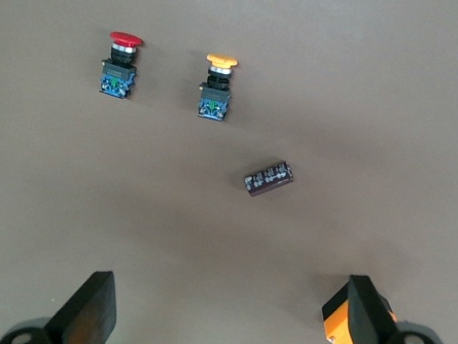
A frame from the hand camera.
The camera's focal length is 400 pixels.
Someone named the side of the small dark block at (274,176) that the red-capped button at (122,39) is on and got it wrong. Which side did they name, left or right?
Options: right | left
Answer: right
A stop to keep the red-capped button at (122,39) from being shoved away by the gripper should go on which side of the red-capped button at (122,39), right or left, in the camera's view?
Options: left | right
Answer: left
Scanning the photo from top to bottom, which of the small dark block at (274,176) or the red-capped button at (122,39) would you reach first?
Options: the red-capped button | the small dark block
Answer: the red-capped button
